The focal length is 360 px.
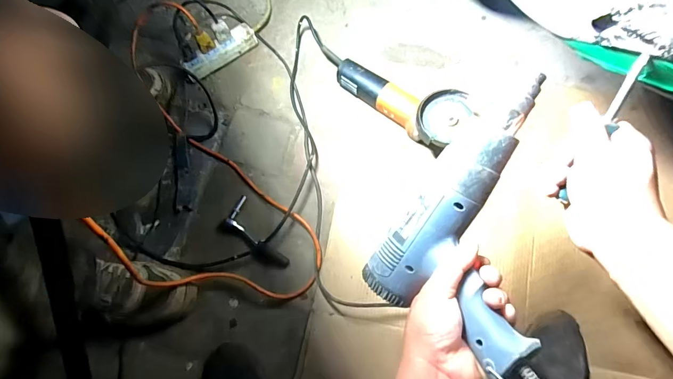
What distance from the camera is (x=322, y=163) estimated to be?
0.717 meters

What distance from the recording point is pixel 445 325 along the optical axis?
317 millimetres

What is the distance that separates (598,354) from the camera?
0.628m

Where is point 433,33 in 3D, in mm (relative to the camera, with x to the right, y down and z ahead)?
(210, -337, 784)

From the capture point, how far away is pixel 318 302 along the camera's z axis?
2.086ft

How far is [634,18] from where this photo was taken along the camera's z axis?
298mm

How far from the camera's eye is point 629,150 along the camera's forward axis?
0.309m

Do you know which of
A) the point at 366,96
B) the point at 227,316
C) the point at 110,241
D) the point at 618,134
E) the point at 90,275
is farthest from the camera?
the point at 366,96

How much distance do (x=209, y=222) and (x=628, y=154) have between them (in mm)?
629

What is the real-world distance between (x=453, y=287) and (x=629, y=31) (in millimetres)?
268

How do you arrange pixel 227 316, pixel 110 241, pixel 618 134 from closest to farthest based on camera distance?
1. pixel 618 134
2. pixel 110 241
3. pixel 227 316

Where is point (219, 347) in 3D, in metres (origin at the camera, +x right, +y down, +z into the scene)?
(-0.201, 0.272, 0.625)

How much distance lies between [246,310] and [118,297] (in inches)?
8.06

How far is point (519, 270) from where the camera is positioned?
643 millimetres

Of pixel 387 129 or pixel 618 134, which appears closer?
pixel 618 134

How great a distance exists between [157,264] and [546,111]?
81.3cm

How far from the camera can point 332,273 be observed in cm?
64.2

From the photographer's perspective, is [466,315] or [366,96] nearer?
[466,315]

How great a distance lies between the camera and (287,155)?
72.0 centimetres

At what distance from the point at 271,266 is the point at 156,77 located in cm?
43.3

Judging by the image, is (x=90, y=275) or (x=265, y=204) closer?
(x=90, y=275)

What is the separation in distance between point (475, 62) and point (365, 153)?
12.08 inches

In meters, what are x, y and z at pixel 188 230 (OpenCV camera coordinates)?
(-0.280, 0.078, 0.688)
